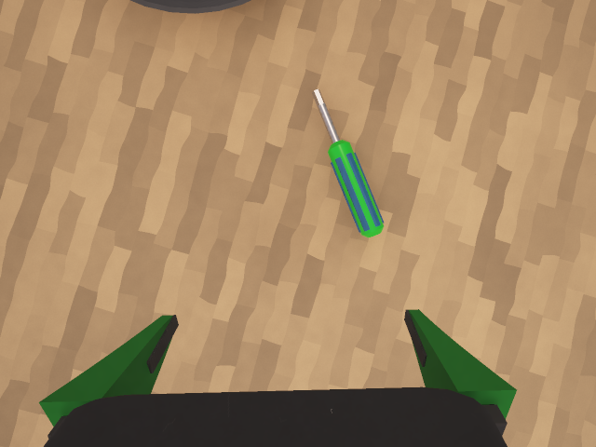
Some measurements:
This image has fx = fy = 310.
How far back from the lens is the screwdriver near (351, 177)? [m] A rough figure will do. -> 0.19 m
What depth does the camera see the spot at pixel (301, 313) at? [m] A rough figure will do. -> 0.20 m
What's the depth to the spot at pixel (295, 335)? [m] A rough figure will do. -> 0.20 m
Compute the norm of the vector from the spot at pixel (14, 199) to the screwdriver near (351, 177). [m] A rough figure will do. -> 0.21 m
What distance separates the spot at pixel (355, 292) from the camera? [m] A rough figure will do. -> 0.20 m
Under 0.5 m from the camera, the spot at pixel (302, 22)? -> yes
